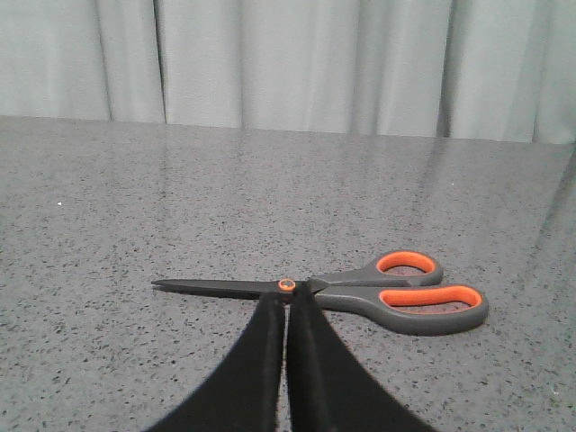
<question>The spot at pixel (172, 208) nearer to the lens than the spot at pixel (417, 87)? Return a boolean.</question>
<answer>true</answer>
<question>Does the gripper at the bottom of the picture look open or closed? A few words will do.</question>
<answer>It looks closed.</answer>
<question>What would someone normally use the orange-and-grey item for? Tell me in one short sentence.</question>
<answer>It is used for cutting things such as paper or fabric.</answer>
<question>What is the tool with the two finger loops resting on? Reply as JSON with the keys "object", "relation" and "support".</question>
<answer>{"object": "scissors", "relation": "on", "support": "grey speckled surface"}</answer>
